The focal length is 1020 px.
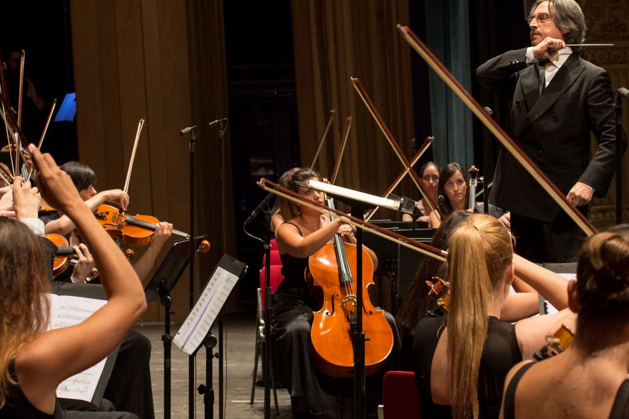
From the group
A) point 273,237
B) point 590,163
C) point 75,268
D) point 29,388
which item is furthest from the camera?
point 273,237

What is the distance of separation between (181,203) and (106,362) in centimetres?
465

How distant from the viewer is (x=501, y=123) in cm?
538

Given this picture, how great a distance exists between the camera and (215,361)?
6651 mm

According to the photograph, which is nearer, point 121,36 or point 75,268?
point 75,268

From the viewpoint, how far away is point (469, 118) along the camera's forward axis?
650 centimetres

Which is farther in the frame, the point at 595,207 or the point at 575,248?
the point at 595,207

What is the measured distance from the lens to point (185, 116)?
297 inches

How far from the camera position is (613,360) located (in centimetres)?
150

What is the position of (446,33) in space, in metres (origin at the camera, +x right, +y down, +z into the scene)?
(0.85, -1.15, 6.54)

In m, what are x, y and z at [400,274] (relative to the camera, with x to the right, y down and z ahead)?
(0.30, 0.23, 3.59)

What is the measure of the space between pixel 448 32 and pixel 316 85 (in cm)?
154

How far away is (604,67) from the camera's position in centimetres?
722

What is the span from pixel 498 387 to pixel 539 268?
0.98ft

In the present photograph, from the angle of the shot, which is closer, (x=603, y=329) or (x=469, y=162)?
(x=603, y=329)

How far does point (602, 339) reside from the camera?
152 cm

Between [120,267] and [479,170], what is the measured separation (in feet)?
15.7

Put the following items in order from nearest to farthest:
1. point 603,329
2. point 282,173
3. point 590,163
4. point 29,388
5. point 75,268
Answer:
point 603,329, point 29,388, point 590,163, point 75,268, point 282,173

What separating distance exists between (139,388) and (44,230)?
723 millimetres

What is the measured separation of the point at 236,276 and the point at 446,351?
2.90 feet

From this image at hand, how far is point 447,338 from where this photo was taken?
2227mm

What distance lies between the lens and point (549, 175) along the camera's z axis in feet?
11.8

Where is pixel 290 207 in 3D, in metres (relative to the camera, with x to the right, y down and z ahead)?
(-0.11, -0.01, 4.84)
